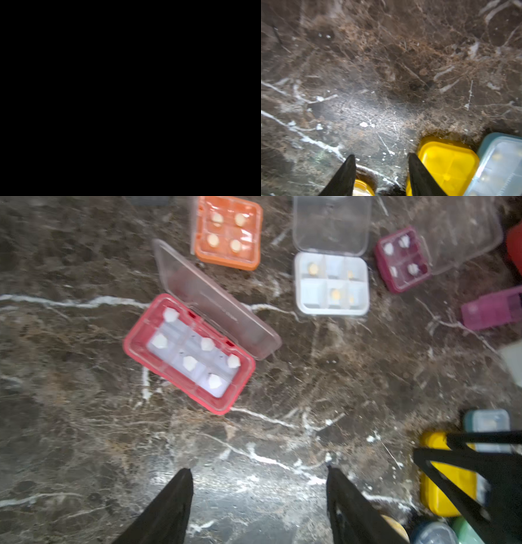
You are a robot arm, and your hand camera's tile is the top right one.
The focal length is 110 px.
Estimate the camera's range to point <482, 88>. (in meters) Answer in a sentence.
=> The distance between the lens and point <482, 88> is 0.134 m.
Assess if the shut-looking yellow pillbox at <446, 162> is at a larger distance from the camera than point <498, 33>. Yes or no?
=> Yes.
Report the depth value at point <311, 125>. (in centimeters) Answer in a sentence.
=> Relative to the camera, point <311, 125> sits at a depth of 14.4 cm.
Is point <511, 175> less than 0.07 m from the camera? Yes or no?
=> No.
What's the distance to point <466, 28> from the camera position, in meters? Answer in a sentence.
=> The distance from the camera to point <466, 28> is 0.116 m.
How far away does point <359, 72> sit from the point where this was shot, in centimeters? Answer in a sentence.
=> Relative to the camera, point <359, 72> sits at a depth of 12.5 cm.
